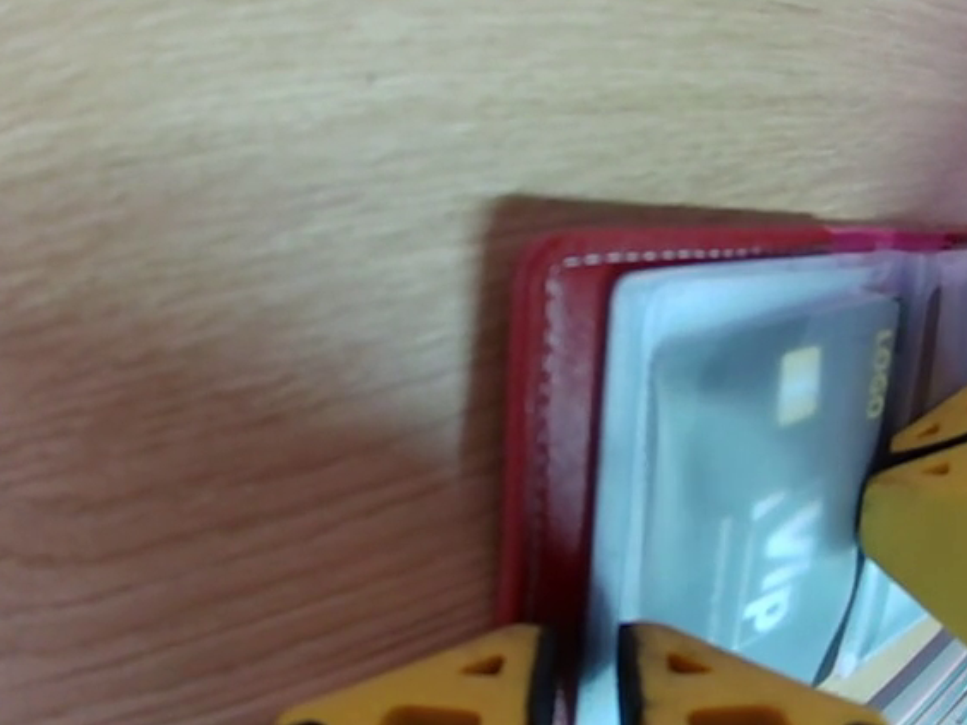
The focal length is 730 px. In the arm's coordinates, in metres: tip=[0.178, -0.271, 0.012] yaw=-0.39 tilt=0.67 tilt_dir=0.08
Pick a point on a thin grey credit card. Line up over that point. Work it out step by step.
Thin grey credit card: pixel (744, 487)
Spot straight below the gripper: (584, 647)
Error right in the picture ~ 0.028 m
Error up in the picture ~ 0.018 m
Picture right, in the arm's axes = (cos(yaw), sin(yaw)) = (cos(-0.39), sin(-0.39)) = (0.925, -0.380)
Picture up, in the arm's axes = (-sin(yaw), cos(yaw)) = (0.380, 0.925)
Move = error right * picture right + error up * picture up = 0.028 * (0.925, -0.380) + 0.018 * (0.380, 0.925) = (0.033, 0.006) m
New position = tip + move = (0.178, -0.271) + (0.033, 0.006) = (0.211, -0.265) m
Length of the move = sqrt(0.033**2 + 0.006**2) = 0.034 m
Already lined up (within 0.02 m)? 0.034 >= 0.02, so no
